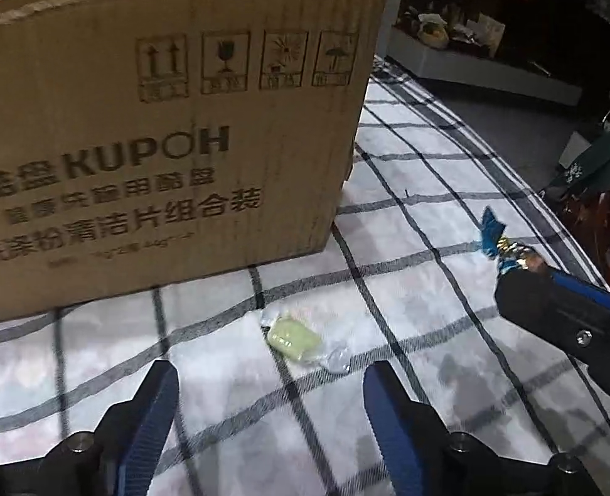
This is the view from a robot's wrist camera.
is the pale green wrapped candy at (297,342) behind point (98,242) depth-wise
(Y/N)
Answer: Y.
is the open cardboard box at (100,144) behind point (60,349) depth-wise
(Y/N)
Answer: N.
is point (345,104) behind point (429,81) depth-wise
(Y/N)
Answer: N.
